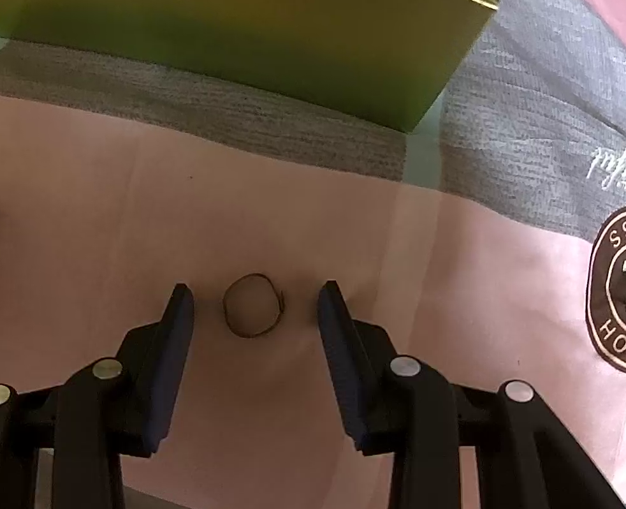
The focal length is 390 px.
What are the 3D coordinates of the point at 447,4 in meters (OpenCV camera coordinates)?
(0.034, -0.057, 0.076)

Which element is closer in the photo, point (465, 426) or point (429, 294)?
point (465, 426)

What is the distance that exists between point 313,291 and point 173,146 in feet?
0.232

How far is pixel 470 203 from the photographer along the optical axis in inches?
5.50

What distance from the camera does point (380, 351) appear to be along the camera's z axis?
3.63 inches

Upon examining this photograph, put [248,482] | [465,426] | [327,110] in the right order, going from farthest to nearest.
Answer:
[327,110] → [248,482] → [465,426]

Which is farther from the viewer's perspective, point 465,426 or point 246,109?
point 246,109

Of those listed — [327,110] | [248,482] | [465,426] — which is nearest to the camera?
[465,426]

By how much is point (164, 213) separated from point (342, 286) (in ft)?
0.214

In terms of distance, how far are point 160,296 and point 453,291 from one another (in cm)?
10.1

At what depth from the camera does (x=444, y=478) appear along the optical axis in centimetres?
5.6

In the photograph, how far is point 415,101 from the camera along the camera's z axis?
12.0 cm

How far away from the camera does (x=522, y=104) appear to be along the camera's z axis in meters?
0.148

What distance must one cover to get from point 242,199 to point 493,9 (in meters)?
0.098

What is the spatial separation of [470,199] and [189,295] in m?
0.105

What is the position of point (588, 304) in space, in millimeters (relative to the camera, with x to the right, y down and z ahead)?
(122, 27, 141)

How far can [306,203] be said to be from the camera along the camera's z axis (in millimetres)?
133

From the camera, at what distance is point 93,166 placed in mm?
126

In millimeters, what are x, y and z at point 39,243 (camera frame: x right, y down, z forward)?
(-100, -1, 120)

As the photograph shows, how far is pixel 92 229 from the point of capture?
0.405 ft

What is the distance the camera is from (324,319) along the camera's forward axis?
115mm

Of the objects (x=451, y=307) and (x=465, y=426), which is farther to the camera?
(x=451, y=307)

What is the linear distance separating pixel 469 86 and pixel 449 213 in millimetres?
58
